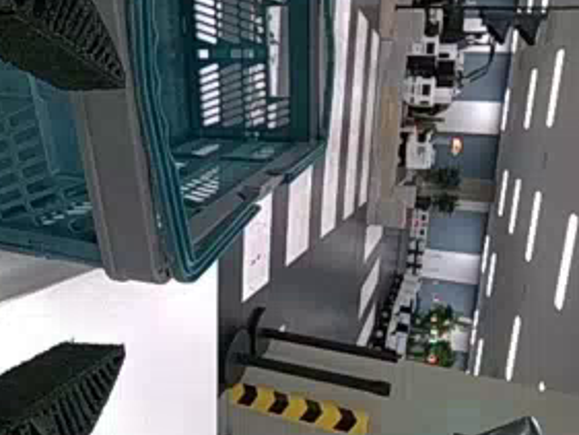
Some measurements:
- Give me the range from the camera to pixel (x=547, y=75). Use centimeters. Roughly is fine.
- 814cm
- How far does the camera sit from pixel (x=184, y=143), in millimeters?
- 498mm
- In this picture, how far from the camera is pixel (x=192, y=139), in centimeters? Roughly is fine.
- 51cm
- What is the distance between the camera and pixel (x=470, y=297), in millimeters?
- 13544mm
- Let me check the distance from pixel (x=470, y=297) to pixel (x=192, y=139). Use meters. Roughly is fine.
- 14.42m
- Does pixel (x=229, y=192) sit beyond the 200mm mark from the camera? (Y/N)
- Y
